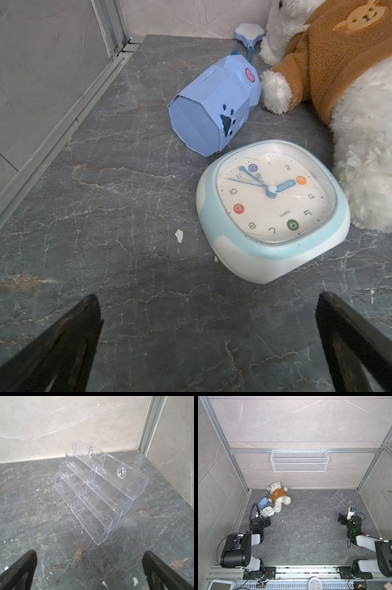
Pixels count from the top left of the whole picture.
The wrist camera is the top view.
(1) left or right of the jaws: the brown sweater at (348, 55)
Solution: Right
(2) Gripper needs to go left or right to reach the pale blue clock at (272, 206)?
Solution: Right
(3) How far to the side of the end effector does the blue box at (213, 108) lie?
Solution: 0.5cm to the right
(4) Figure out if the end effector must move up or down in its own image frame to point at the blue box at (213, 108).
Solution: Up
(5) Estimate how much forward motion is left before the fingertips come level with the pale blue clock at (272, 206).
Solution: 6.9cm
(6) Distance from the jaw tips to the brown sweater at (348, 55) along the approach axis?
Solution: 15.4cm
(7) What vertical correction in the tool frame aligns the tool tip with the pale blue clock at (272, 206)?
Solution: 0.7cm up
